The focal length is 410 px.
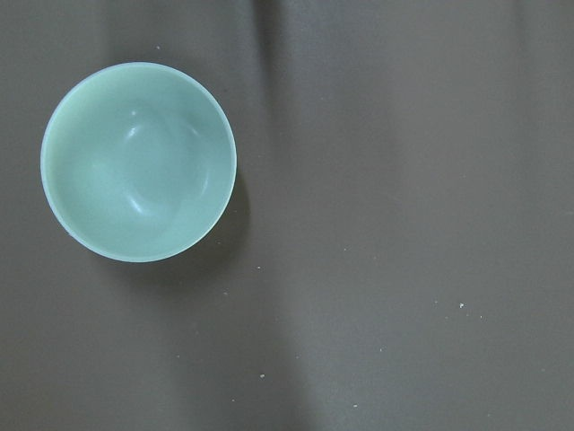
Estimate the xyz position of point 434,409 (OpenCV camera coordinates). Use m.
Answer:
(0.117, 0.155, 0.328)

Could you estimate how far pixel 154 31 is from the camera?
1.100 ft

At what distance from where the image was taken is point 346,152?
0.33 m

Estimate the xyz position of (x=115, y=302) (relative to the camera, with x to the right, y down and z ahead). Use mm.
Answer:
(-140, 72, 337)

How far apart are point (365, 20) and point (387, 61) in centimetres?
3.7

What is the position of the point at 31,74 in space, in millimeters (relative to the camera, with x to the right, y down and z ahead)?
(-210, -114, 339)

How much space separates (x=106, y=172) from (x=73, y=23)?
0.13m

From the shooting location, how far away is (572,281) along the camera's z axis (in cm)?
32.3

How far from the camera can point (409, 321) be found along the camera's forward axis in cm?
32.8

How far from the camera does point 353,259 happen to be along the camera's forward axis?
1.082ft

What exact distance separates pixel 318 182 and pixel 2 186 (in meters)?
0.26

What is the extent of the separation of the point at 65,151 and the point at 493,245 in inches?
13.00

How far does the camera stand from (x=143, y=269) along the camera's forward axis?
33.7 centimetres

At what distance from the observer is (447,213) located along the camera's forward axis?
0.33 meters

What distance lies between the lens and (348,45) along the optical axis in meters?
0.33

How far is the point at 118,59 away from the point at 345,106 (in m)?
0.19

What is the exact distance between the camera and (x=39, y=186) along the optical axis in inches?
13.36
